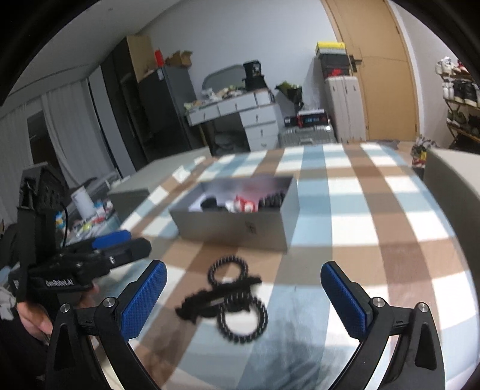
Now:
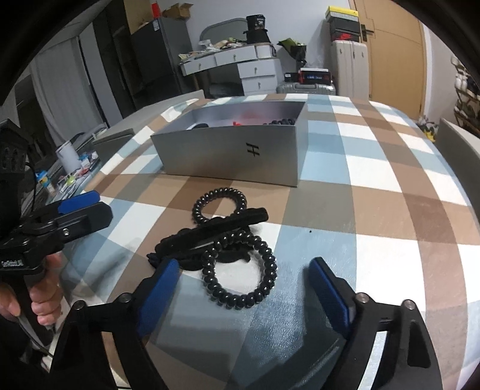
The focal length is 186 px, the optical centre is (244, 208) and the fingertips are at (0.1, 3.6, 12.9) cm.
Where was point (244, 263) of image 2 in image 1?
[246, 313]
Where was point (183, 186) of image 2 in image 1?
[198, 252]
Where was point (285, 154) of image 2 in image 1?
[275, 230]
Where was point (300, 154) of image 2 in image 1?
[289, 226]
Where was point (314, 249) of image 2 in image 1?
[297, 301]
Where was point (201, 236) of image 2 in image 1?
[215, 295]
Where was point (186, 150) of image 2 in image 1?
[198, 224]
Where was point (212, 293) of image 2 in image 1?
[223, 334]
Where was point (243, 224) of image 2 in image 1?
[245, 287]
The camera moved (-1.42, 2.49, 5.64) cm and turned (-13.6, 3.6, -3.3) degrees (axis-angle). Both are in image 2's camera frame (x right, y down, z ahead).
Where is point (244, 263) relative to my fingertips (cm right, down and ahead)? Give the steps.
Match in image 1: (246, 313)
Lens distortion: noticeable, but triangulation still works here
Without the rotation = (246, 313) rotated by (13.6, -3.6, 3.3) degrees = (230, 261)
Shift in x = 230 - 244 = -14 px
Pixels from centre = 230 - 244 = -14 px
Depth = (focal length * move right - pixels from centre * move ahead) / shift = (186 * (-1.42) - (-14) * 5.64) / (-14) = (-264.12 - (-78.96)) / (-14) = -185.16 / (-14) = 13.2 cm
Right of the camera = (x - centre x) * depth / focal length = (244 - 244) * 13.2 / 186 = 0.0 cm
Down from the camera = (y - centre y) * depth / focal length = (263 - 208) * 13.2 / 186 = 3.9 cm
Offset = (right, down, depth) - fingertips = (0.0, 3.9, 13.2) - (0.1, 3.6, 12.9) = (-0.1, 0.3, 0.3) cm
Between the fingers? yes
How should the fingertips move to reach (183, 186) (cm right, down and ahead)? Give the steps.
Match in image 1: (198, 252)
Lens distortion: too large to triangulate
Depth by eye ~ 21.9 cm
Right of the camera ~ -7.6 cm
Down from the camera ~ -2.8 cm
Offset = (right, down, depth) - fingertips = (-7.6, -2.8, 21.9) - (0.1, 3.6, 12.9) = (-7.7, -6.4, 9.0) cm
Between the fingers? no
